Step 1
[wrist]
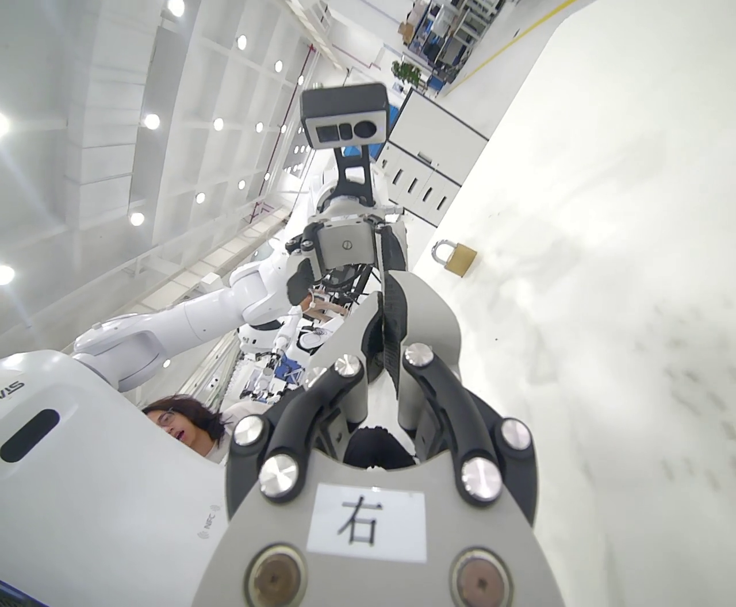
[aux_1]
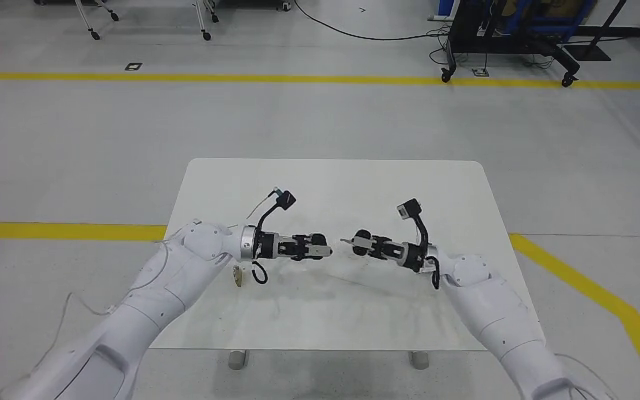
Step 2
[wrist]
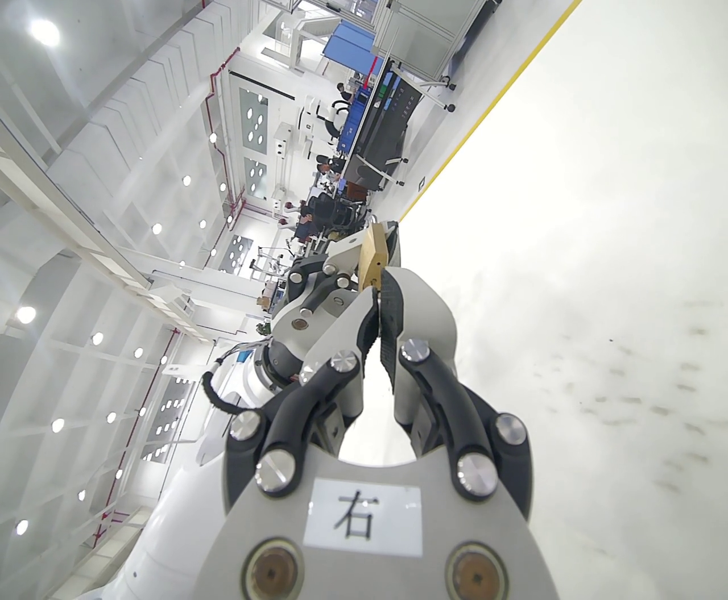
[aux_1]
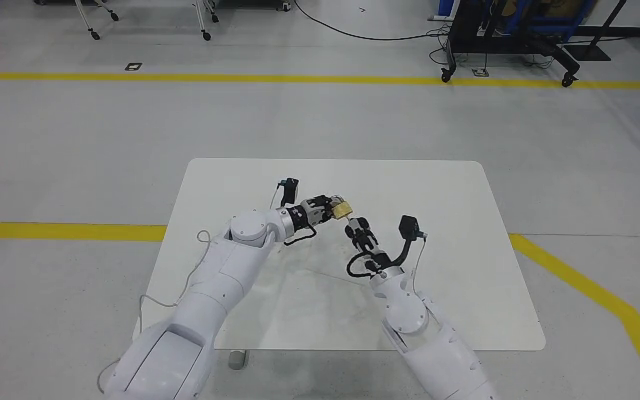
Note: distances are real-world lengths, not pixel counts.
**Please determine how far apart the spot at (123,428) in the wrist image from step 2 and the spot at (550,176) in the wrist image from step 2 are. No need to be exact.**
730cm.

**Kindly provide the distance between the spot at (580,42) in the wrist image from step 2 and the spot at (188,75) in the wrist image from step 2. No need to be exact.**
561cm.

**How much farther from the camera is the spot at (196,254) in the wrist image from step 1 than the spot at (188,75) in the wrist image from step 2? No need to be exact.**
135cm.

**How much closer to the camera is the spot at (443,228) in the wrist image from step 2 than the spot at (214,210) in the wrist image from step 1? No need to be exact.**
501cm.

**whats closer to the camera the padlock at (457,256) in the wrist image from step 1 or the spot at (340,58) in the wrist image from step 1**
The padlock at (457,256) in the wrist image from step 1.

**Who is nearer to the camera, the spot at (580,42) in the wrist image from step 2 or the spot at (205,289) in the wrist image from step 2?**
The spot at (580,42) in the wrist image from step 2.

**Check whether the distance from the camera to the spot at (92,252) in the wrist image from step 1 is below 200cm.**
No.

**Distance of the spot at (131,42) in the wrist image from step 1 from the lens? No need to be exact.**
253cm.

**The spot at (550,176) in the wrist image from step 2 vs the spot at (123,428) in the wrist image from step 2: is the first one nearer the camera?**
Yes.

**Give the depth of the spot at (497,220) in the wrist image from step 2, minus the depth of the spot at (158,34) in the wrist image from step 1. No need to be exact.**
-251cm.

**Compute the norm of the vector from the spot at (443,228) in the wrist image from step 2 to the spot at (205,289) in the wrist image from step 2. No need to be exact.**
563cm.

